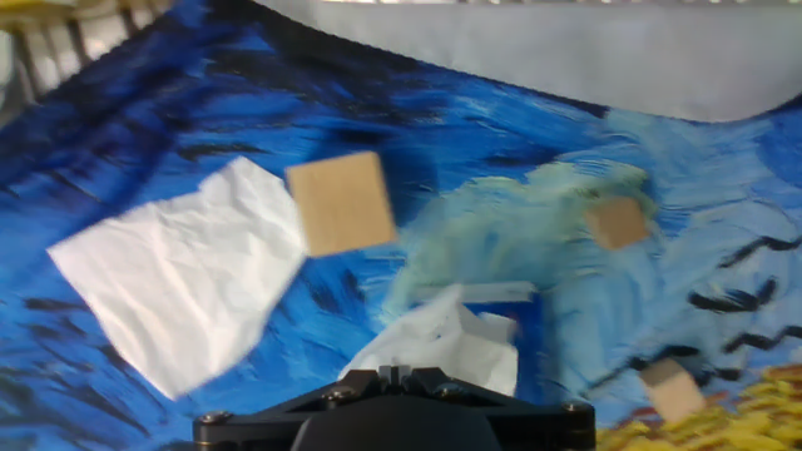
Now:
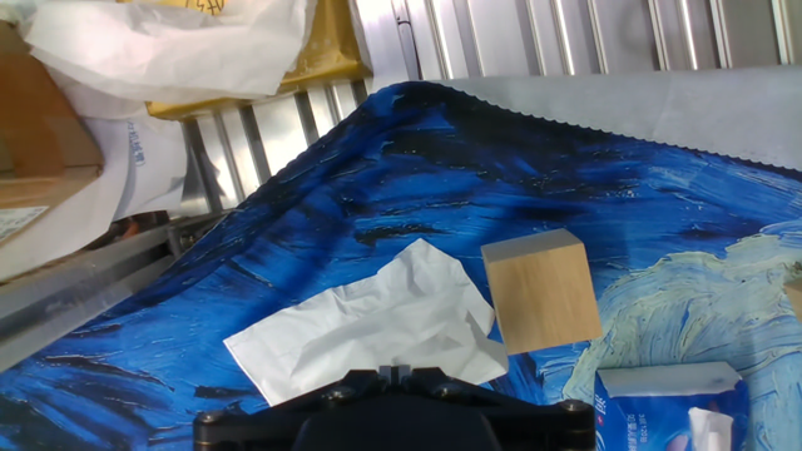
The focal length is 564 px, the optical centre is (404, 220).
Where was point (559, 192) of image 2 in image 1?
[374, 116]
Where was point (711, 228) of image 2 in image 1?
[512, 155]
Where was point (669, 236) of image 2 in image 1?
[474, 161]
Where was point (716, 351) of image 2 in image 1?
[521, 270]
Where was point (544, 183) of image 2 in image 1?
[360, 107]
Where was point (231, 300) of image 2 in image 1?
[59, 213]
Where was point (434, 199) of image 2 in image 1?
[256, 120]
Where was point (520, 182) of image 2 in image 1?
[337, 105]
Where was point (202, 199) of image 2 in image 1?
hidden
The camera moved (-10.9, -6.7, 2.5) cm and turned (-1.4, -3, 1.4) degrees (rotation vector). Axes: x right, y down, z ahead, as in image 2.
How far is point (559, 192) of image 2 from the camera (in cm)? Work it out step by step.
Match in image 1: (374, 116)
Lens distortion: small
Without the rotation = (374, 116) rotated by (1.4, 3, -1.4) degrees = (401, 102)
Shift in x = 401 − 559 = -158 px
Pixels from centre = 401 − 404 = -3 px
Depth = (focal length × move right − pixels from centre × move ahead) / shift = (564 × (-10.9) − (-3) × 2.5) / (-158) = (-6147.6 − (-7.5)) / (-158) = -6140.1 / (-158) = 38.9 cm
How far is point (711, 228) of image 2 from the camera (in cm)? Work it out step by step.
Match in image 1: (512, 155)
Lens distortion: small
Without the rotation = (512, 155) rotated by (1.4, 3, -1.4) degrees = (542, 137)
Shift in x = 542 − 711 = -169 px
Pixels from centre = 542 − 404 = 138 px
Depth = (focal length × move right − pixels from centre × move ahead) / shift = (564 × (-10.9) − 138 × 2.5) / (-169) = (-6147.6 − 345) / (-169) = -6492.6 / (-169) = 38.4 cm
